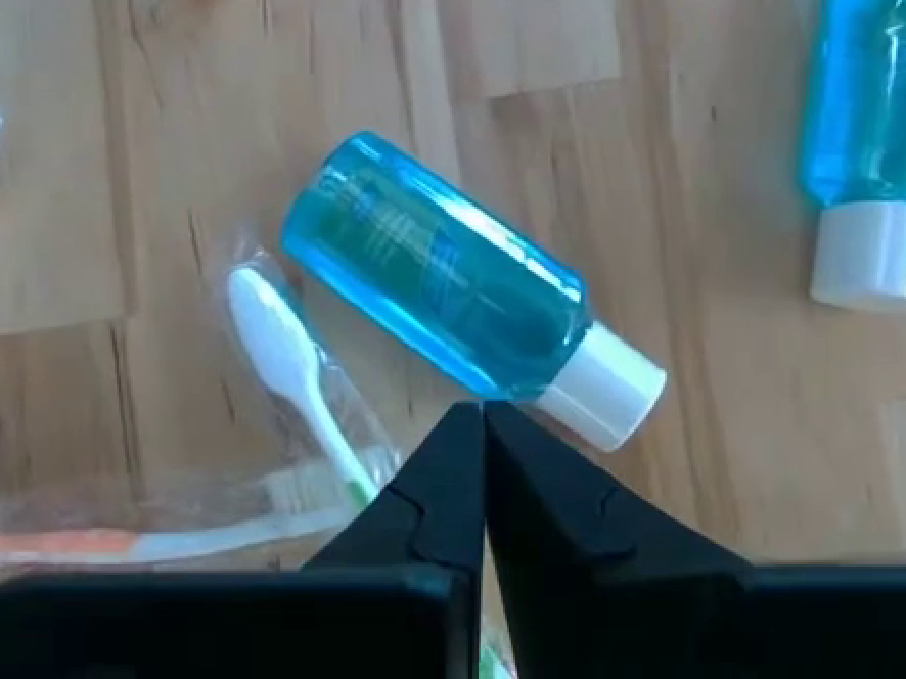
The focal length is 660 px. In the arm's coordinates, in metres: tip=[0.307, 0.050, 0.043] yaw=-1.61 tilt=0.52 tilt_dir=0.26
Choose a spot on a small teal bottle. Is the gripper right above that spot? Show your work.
Small teal bottle: pixel (410, 250)
Spot straight below the gripper: (504, 413)
Gap right in the image ~ -0.019 m
Gap up in the image ~ 0.036 m
Image right, in the arm's axes = (cos(yaw), sin(yaw)) = (cos(-1.61), sin(-1.61)) = (-0.039, -0.999)
Image up, in the arm's axes = (-sin(yaw), cos(yaw)) = (0.999, -0.039)
Move = gap right * image right + gap up * image up = -0.019 * (-0.039, -0.999) + 0.036 * (0.999, -0.039) = (0.037, 0.018) m
Goal = tip + move = (0.307, 0.050) + (0.037, 0.018) = (0.344, 0.068) m
Length of the move = sqrt(0.037**2 + 0.018**2) = 0.041 m
Lined up (within 0.02 m)? 0.041 >= 0.02, so no
